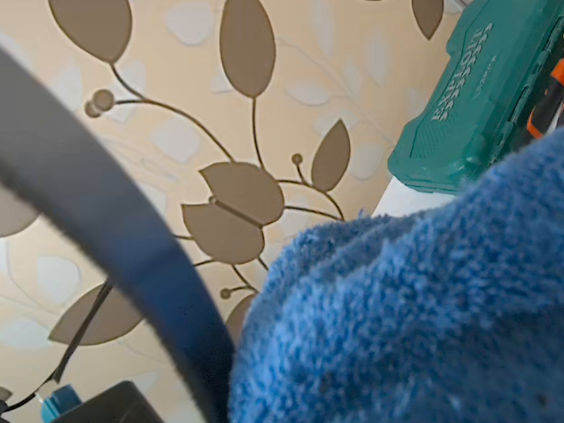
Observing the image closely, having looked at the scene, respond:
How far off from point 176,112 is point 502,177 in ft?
2.21

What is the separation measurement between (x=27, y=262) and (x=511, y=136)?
67.4cm

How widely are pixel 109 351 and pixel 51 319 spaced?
0.09 meters

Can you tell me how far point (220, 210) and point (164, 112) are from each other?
15.7cm

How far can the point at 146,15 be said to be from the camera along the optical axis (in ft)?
2.23

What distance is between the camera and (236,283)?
758 mm

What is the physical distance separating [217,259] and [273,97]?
254mm

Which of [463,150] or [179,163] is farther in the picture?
[179,163]

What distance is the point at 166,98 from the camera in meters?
0.70

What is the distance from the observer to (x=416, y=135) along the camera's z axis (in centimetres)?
52.7

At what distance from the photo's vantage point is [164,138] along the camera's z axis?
2.326ft

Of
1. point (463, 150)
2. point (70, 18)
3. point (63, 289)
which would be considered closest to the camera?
point (463, 150)

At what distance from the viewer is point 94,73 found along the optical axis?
26.98 inches

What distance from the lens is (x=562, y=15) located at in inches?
15.59

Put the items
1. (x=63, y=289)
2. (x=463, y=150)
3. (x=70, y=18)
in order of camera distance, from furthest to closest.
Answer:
1. (x=63, y=289)
2. (x=70, y=18)
3. (x=463, y=150)

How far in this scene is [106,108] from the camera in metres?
0.69

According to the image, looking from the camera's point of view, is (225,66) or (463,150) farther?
(225,66)

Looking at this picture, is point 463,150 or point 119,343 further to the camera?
point 119,343

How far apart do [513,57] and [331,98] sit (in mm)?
345

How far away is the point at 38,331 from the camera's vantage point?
0.74 metres

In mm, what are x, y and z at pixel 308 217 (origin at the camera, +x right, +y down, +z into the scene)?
(50, 10, 751)

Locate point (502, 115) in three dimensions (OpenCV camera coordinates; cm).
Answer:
(20.7, -8.4, 39.9)

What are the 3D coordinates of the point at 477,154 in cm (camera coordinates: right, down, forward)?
(18.3, -4.9, 39.9)
